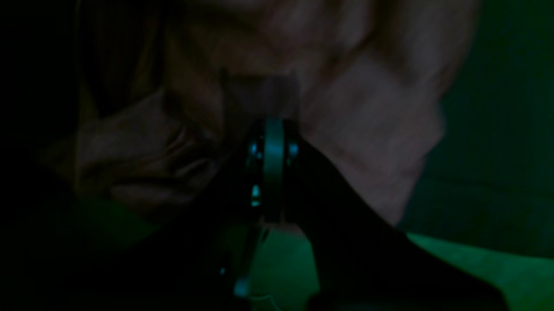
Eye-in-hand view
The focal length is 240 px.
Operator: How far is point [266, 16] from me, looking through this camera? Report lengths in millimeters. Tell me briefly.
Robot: The distance between the lens and point [266, 16] is 122 mm.
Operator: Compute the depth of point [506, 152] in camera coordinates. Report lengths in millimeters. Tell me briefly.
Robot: Point [506, 152] is at a depth of 150 mm.
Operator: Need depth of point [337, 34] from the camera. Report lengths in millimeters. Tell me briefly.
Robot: Point [337, 34] lies at roughly 122 mm from the camera.
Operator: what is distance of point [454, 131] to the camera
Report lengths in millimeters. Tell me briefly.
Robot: Along the camera's viewing axis, point [454, 131] is 148 mm out.
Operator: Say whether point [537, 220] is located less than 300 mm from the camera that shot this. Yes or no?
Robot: Yes.
